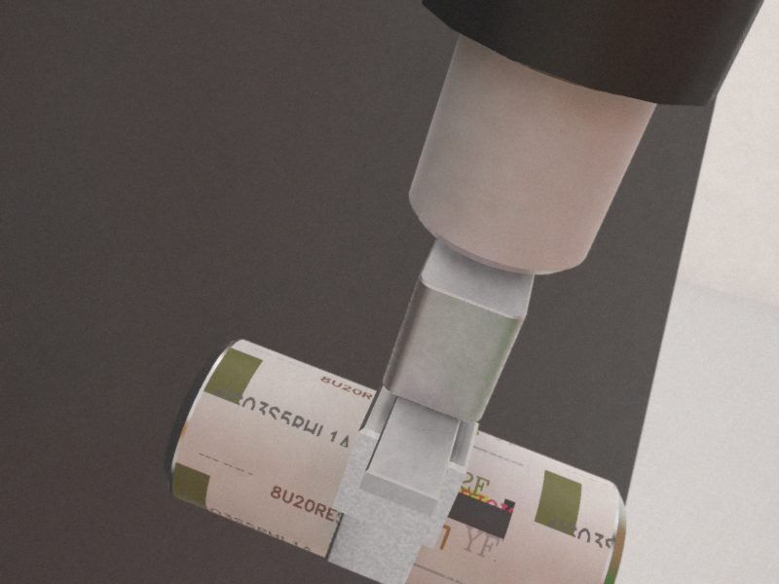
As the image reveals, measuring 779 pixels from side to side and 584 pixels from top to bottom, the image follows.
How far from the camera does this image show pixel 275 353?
0.863 ft

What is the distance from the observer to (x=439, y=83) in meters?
0.442

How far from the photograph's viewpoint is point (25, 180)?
27.2cm

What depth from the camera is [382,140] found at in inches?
16.43

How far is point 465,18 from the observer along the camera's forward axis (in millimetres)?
164

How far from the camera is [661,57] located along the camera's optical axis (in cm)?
15.7

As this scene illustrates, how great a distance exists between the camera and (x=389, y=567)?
0.740 feet

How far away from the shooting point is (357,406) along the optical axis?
24.9 centimetres

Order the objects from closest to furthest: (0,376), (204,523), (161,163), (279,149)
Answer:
(0,376)
(161,163)
(279,149)
(204,523)

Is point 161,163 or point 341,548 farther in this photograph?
point 161,163

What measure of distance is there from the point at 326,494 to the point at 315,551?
2.5 centimetres

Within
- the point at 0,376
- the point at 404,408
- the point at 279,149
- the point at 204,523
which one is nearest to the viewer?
the point at 404,408

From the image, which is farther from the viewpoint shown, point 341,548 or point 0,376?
point 0,376

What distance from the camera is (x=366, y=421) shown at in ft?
0.638

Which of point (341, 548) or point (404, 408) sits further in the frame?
point (341, 548)

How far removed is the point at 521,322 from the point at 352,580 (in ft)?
1.300

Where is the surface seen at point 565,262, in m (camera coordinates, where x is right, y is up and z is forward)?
(0.041, 0.007, 0.196)

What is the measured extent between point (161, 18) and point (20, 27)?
0.053m

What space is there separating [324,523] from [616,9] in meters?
0.158

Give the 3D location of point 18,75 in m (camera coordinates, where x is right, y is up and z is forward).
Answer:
(-0.115, 0.067, 0.259)

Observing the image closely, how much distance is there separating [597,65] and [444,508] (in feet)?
0.345

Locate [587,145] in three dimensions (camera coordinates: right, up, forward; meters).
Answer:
(0.042, 0.031, 0.177)

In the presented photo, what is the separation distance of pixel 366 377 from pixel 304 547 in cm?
22.3
